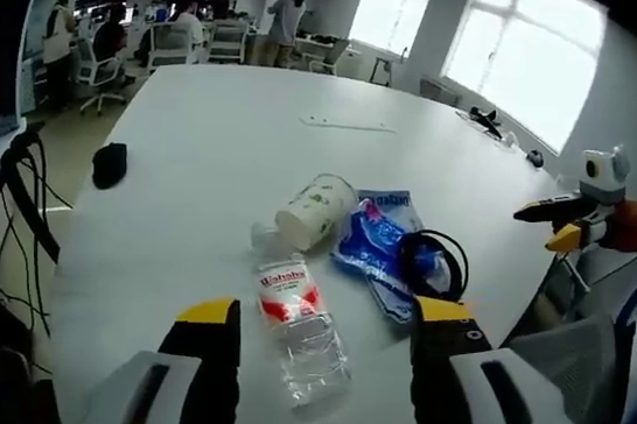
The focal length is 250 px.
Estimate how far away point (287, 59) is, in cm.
287.0
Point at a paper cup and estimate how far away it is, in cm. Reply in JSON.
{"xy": [324, 202], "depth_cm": 26.7}
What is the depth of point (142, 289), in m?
0.180
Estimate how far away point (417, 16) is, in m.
2.856
